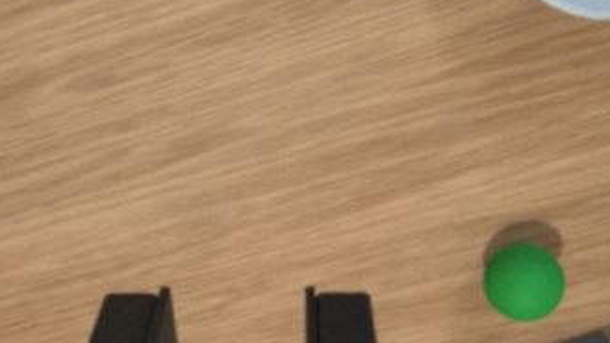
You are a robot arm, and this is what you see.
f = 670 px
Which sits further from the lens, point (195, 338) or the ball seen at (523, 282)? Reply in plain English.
Point (195, 338) is the more distant one.

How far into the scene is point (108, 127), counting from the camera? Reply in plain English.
Point (108, 127) sits about 33.7 cm away.

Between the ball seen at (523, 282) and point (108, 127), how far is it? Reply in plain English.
I get 22.7 cm.

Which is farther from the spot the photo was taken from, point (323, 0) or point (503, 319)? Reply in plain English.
Point (503, 319) is farther.

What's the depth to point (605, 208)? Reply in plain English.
36.7 cm from the camera.

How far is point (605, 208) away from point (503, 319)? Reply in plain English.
Looks like 9.1 cm.

